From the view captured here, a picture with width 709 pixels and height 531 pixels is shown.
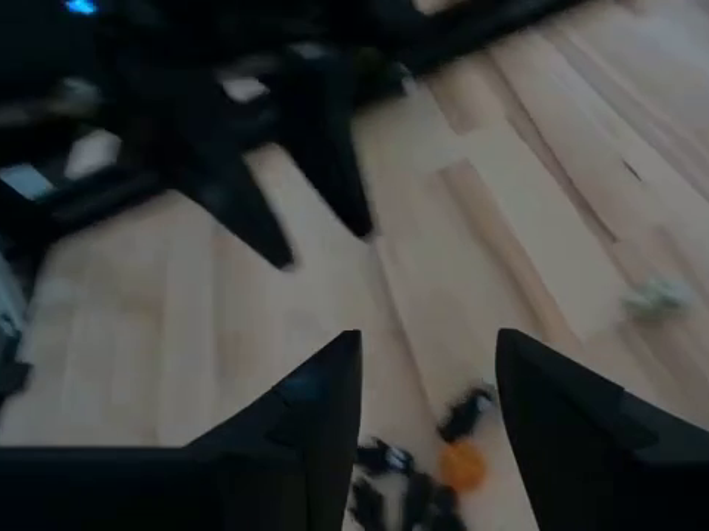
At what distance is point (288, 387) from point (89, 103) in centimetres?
13.6

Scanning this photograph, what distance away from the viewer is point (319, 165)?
8.48 inches

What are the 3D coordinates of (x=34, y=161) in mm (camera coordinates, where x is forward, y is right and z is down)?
(175, -113, -37)

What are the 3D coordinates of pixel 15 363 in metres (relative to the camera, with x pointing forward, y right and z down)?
(0.425, -0.291, 0.085)

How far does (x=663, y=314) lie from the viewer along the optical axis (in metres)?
0.259

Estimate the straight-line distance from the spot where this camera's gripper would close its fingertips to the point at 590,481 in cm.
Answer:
4.8

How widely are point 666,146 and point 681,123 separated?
2.5 centimetres

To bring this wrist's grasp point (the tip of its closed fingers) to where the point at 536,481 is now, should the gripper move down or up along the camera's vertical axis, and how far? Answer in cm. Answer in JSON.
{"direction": "down", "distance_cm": 1.9}

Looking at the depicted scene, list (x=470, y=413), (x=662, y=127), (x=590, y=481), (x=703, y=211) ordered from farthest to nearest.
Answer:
(x=662, y=127) > (x=703, y=211) > (x=470, y=413) > (x=590, y=481)

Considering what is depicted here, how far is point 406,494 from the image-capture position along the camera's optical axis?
0.802ft

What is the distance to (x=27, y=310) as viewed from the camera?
0.472m

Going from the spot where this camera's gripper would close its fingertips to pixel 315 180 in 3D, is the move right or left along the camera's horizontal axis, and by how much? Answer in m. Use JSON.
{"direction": "left", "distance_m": 0.034}

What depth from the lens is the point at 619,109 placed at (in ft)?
1.168

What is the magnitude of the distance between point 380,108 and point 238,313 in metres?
0.239

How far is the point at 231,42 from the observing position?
18.4cm

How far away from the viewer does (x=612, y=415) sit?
2.54 inches

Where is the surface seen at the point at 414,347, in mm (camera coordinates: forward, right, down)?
(304, 38, 52)

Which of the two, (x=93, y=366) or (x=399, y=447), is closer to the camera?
(x=399, y=447)

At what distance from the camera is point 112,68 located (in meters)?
0.157

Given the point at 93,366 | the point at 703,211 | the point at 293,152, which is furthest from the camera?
the point at 93,366

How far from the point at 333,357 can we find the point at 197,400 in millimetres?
282

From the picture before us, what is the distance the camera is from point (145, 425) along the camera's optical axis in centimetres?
34.3

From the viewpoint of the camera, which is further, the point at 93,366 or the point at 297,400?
the point at 93,366

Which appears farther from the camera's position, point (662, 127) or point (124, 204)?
point (124, 204)

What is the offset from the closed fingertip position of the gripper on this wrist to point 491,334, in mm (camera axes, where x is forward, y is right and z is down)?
(182, 68, 23)

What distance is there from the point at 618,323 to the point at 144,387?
0.328 metres

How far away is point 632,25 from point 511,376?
444mm
